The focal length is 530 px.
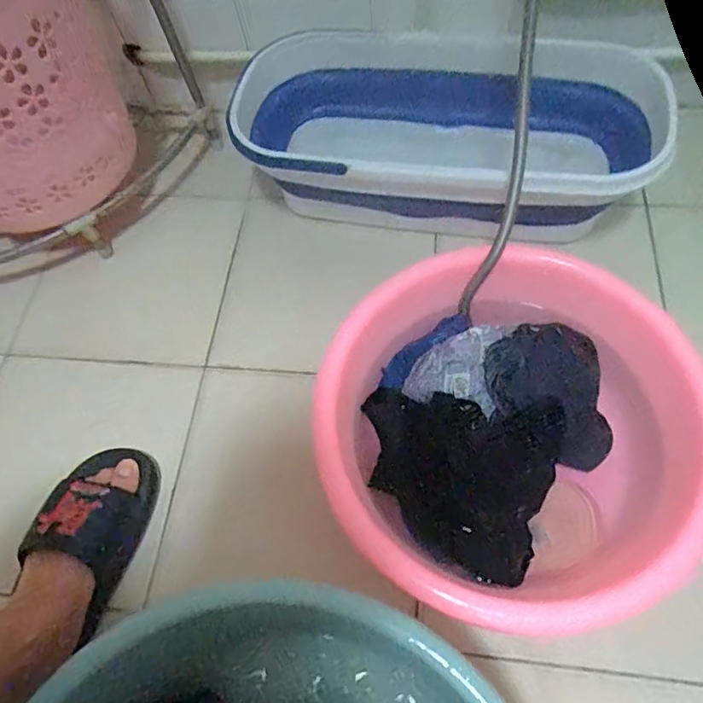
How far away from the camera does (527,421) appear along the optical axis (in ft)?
1.874

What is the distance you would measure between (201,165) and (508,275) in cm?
55.0

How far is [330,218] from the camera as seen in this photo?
77.6 cm

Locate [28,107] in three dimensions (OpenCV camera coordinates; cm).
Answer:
(-36.1, -27.3, 59.2)

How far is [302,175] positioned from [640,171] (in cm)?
38.0

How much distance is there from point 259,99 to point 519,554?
0.692 m

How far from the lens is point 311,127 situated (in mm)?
794

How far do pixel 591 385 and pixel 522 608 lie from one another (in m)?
0.263

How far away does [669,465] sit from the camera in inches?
19.68

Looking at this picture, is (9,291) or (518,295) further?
(9,291)

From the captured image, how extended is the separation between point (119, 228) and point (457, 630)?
734 millimetres

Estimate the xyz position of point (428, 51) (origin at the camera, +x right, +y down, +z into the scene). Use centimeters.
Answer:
(10.6, -41.3, 73.0)

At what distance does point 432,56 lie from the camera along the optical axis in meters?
0.731

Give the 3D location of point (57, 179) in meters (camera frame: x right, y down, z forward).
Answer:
(-0.382, -0.224, 0.689)

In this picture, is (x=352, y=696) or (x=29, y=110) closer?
(x=352, y=696)

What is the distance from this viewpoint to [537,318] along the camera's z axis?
1.989ft

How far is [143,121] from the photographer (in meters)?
0.856

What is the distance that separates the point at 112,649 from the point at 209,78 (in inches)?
31.14

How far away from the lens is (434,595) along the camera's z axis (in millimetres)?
450

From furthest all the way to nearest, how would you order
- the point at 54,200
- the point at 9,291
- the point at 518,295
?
the point at 9,291 → the point at 54,200 → the point at 518,295

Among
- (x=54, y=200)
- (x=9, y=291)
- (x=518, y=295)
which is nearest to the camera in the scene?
(x=518, y=295)

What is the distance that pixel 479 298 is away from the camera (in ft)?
2.002
